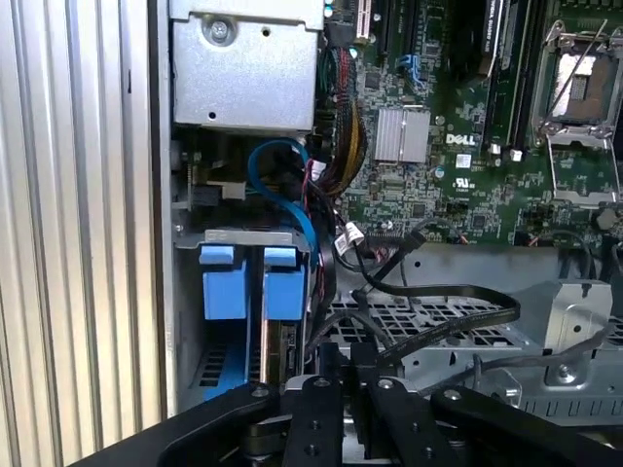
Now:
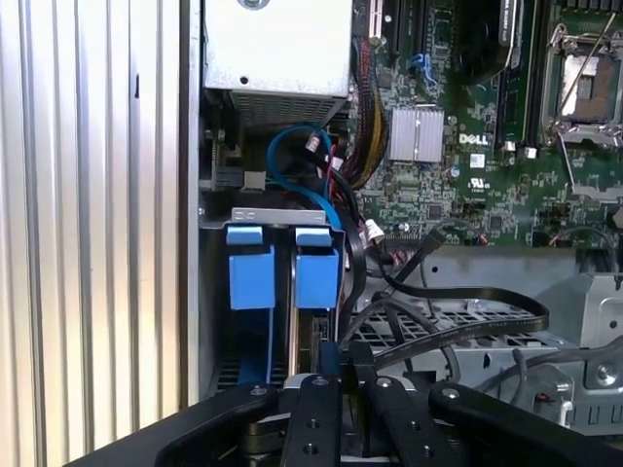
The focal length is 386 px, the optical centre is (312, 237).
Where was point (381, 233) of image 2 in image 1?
[361, 234]
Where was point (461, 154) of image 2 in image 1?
[447, 154]
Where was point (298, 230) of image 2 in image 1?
[266, 250]
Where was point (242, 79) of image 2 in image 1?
[211, 114]
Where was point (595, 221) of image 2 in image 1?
[579, 221]
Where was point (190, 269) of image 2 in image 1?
[165, 287]
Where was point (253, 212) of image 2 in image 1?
[225, 234]
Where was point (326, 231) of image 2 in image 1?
[292, 251]
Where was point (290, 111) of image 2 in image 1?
[263, 133]
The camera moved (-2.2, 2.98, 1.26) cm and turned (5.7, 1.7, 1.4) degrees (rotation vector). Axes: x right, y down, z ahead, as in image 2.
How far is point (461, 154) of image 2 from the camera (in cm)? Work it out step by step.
Same point in image 1: (447, 154)
Lens distortion: small
Without the rotation = (447, 154) rotated by (-5.7, -1.7, -1.4) degrees = (431, 191)
Shift in y = 191 − 154 = 37 px
Pixels from centre = 191 − 237 = -46 px
Depth = (focal length × move down − pixels from centre × move ahead) ÷ shift = (386 × 2.98 − (-46) × 1.26) ÷ 37 = (1150.28 − (-57.96)) ÷ 37 = 1208.24 ÷ 37 = 32.7 cm
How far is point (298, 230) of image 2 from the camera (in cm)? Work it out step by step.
Same point in image 1: (266, 250)
Lens distortion: small
Without the rotation = (266, 250) rotated by (-5.7, -1.7, -1.4) degrees = (255, 290)
Shift in y = 290 − 230 = 60 px
Pixels from centre = 290 − 237 = 53 px
Depth = (focal length × move down − pixels from centre × move ahead) ÷ shift = (386 × 2.98 − 53 × 1.26) ÷ 60 = (1150.28 − 66.78) ÷ 60 = 1083.5 ÷ 60 = 18.1 cm
